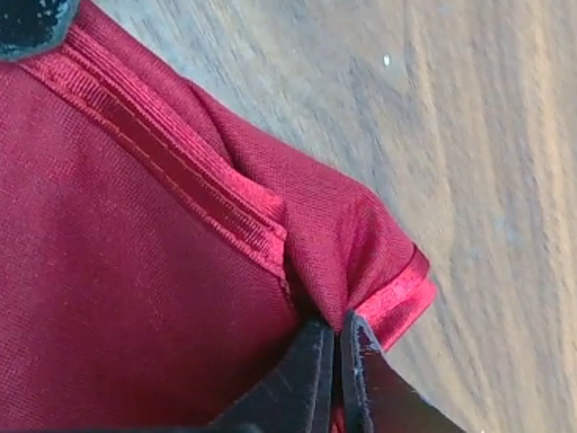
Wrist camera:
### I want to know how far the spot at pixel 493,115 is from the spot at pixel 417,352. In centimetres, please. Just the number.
6.9

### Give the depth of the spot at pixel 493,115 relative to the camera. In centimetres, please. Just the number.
16.6

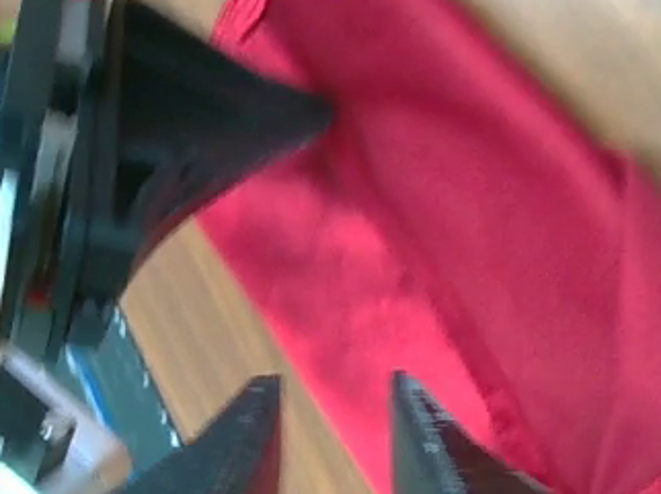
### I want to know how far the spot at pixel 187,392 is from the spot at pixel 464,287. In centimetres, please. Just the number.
19.6

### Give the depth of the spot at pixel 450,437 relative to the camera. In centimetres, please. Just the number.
10.7

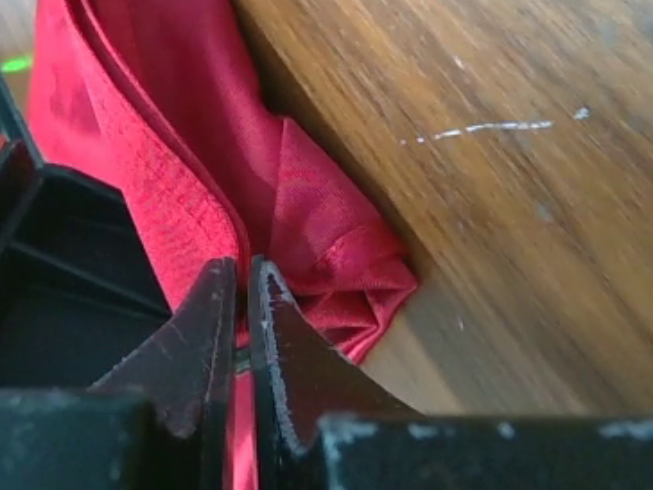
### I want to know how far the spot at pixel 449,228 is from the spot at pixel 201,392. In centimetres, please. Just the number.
7.8

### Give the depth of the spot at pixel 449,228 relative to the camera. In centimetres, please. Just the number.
14.4

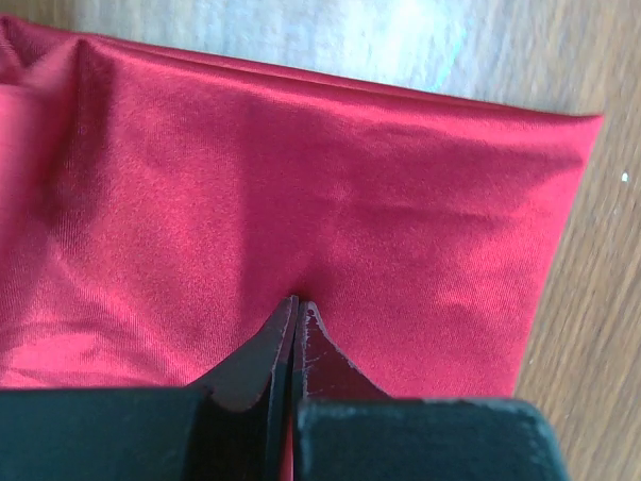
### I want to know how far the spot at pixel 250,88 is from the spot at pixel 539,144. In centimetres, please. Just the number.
9.7

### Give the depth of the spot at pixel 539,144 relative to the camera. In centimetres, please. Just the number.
13.9

